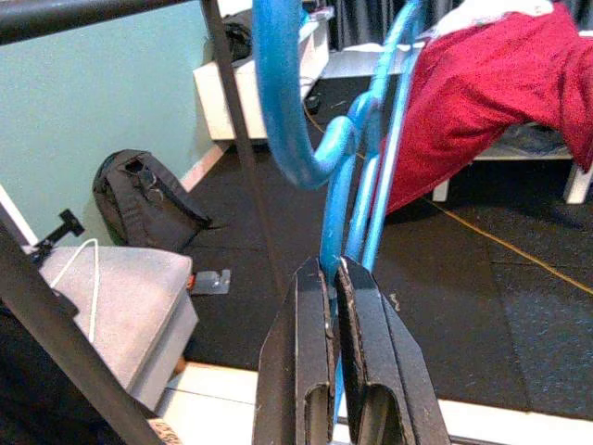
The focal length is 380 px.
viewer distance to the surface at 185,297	0.873 m.
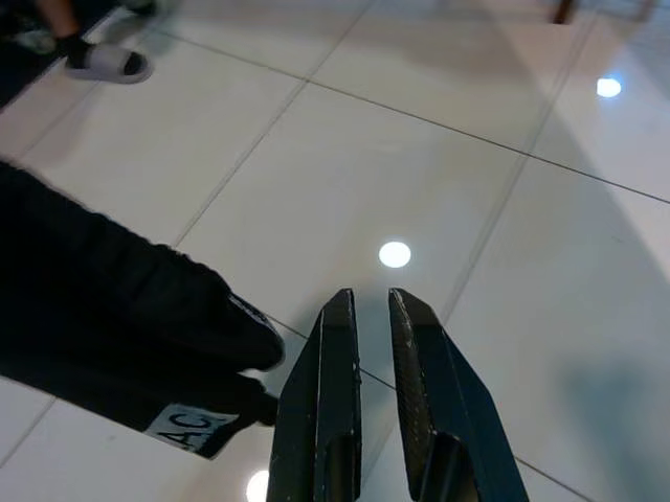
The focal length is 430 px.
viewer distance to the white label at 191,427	0.302 m.
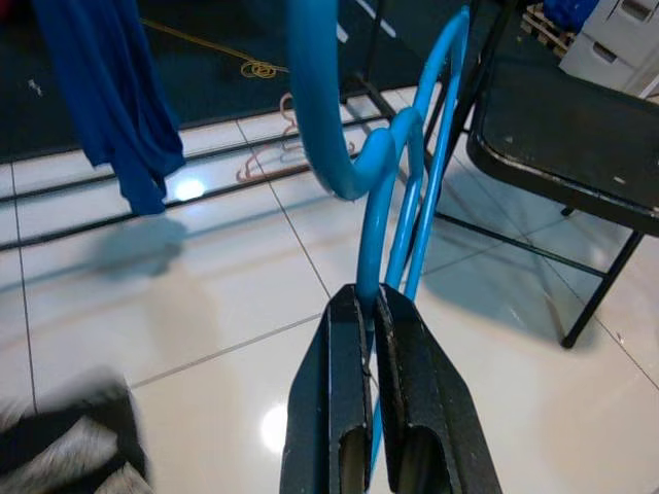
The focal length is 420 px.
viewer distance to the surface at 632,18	1.395 m.
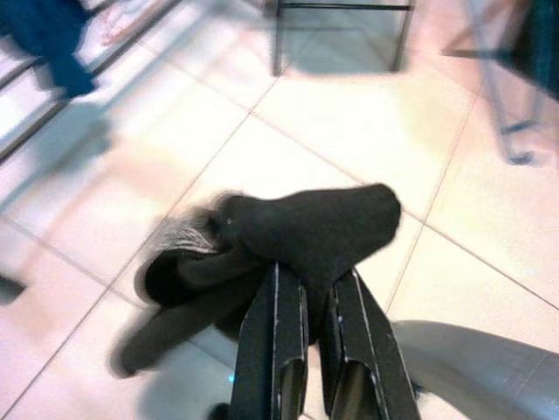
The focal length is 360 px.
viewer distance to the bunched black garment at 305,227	0.088 m.
